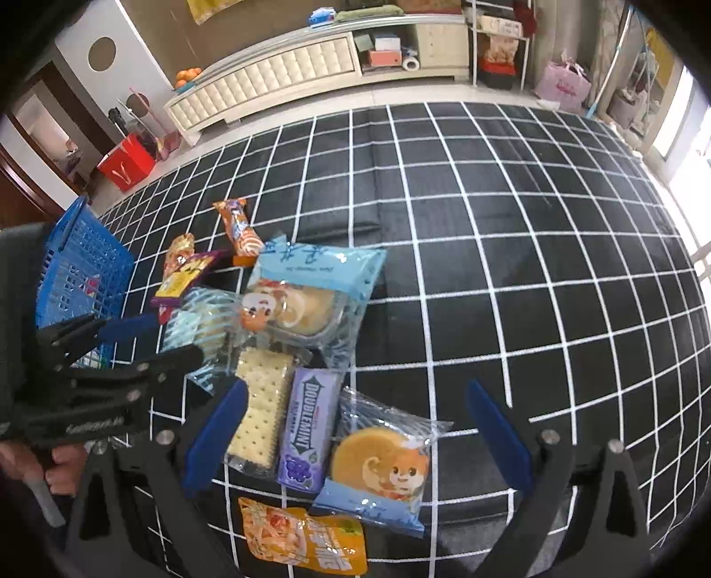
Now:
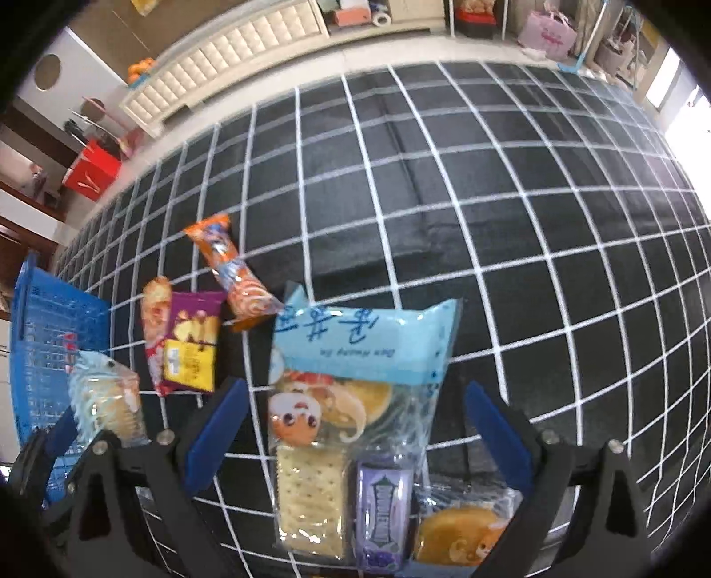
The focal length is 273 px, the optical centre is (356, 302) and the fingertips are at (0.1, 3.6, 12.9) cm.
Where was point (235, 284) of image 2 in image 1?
[242, 234]
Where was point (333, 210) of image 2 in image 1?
[322, 200]
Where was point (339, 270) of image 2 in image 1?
[316, 236]
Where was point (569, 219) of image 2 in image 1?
[504, 213]
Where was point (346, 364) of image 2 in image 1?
[300, 276]
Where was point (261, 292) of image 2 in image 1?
[258, 242]
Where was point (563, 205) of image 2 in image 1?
[501, 203]
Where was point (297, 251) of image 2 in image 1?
[290, 224]
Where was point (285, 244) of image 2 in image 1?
[283, 219]
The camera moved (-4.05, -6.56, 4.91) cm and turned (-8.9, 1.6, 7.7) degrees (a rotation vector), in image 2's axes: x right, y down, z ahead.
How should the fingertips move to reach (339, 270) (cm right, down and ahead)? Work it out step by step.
In image 1: (316, 236)
Lens distortion: small
Corrected for the turn = (316, 236) rotated by (8.9, -1.6, -7.7) degrees = (294, 196)
Parallax in y = 196 - 270 = -74 px
Pixels from centre = 196 - 302 = -106 px
Depth = (focal length × move down - pixels from centre × move ahead) / parallax = (273 × (-6.56) - (-106) × 4.91) / (-74) = (-1790.88 - (-520.46)) / (-74) = -1270.42 / (-74) = 17.2 cm
Right of the camera = (x - centre x) × depth / focal length = (339 - 356) × 17.2 / 273 = -1.1 cm
Down from the camera = (y - centre y) × depth / focal length = (270 - 302) × 17.2 / 273 = -2.0 cm
From the fingertips = (right, down, depth) - fingertips = (-1.1, -2.0, 17.2) - (0.1, 3.6, 12.9) = (-1.2, -5.6, 4.3) cm
Is that point where the fingertips would close? no
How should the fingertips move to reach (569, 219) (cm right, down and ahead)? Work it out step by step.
In image 1: (504, 213)
Lens distortion: too large to triangulate
Estimated depth ≈ 14.1 cm
Right of the camera ≈ 14.9 cm
Down from the camera ≈ -5.8 cm
From the fingertips = (right, down, depth) - fingertips = (14.9, -5.8, 14.1) - (0.1, 3.6, 12.9) = (14.8, -9.4, 1.2) cm
Is that point where the fingertips would close? no
